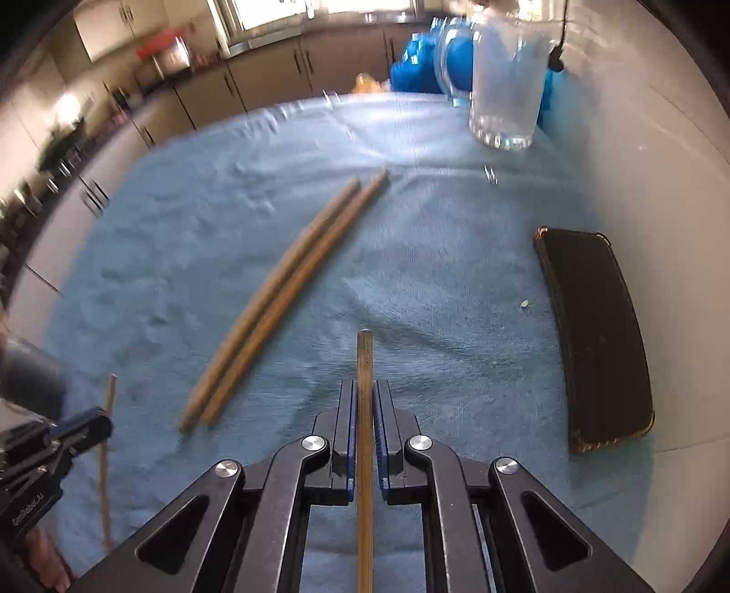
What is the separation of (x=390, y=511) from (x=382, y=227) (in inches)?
7.28

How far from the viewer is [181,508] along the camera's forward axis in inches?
1.74

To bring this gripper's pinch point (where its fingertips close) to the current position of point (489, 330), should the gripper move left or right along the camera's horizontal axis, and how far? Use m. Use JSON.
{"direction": "right", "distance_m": 0.077}

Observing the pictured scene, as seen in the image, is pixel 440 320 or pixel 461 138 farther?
pixel 461 138

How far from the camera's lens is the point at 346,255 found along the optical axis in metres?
0.192

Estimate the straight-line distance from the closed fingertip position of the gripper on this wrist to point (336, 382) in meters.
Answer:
0.030

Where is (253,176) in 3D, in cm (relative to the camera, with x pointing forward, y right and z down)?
(25.6, -11.3, -14.7)

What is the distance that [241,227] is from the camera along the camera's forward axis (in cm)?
22.1

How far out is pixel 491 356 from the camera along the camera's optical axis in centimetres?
15.0

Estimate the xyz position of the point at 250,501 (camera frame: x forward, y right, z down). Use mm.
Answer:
(61, -30, 52)

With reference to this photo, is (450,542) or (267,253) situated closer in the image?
(450,542)

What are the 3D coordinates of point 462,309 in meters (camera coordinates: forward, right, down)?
(0.165, 0.063, -0.003)

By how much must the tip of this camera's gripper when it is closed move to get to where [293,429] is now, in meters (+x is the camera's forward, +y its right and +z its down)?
(0.016, -0.038, 0.028)

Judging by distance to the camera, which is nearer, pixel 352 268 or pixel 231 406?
pixel 231 406

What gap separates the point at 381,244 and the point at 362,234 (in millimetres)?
17

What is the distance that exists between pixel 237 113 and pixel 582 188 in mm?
1550

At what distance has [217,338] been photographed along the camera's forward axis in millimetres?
177

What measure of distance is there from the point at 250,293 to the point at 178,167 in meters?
0.313

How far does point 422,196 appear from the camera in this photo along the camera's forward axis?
0.211 metres

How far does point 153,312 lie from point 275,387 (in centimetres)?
14.3

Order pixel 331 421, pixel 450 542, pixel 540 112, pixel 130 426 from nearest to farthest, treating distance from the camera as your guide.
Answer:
1. pixel 450 542
2. pixel 331 421
3. pixel 130 426
4. pixel 540 112

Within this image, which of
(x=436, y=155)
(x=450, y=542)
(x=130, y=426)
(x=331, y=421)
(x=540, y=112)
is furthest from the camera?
(x=540, y=112)

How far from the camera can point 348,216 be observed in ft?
0.677

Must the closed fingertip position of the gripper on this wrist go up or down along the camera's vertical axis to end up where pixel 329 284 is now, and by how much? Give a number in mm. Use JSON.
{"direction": "up", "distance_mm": 57}

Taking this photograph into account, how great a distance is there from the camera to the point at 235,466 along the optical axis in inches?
2.50

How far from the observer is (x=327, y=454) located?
7.5cm
